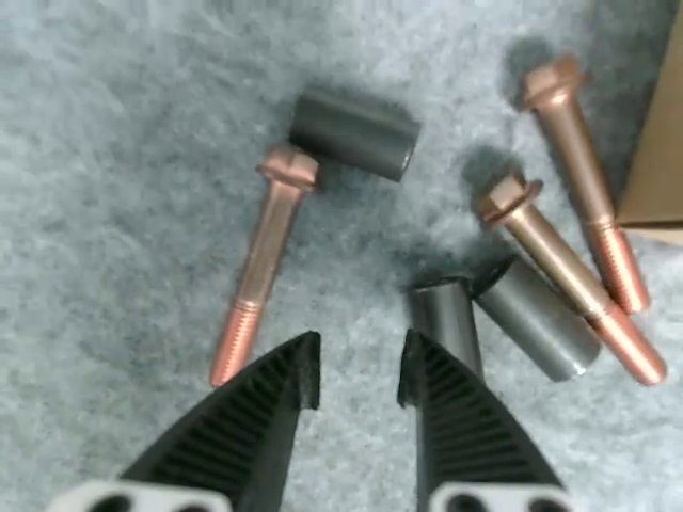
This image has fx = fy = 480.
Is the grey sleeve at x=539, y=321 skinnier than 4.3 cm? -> Yep.
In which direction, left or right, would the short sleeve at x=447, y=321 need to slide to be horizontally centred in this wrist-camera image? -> Left.
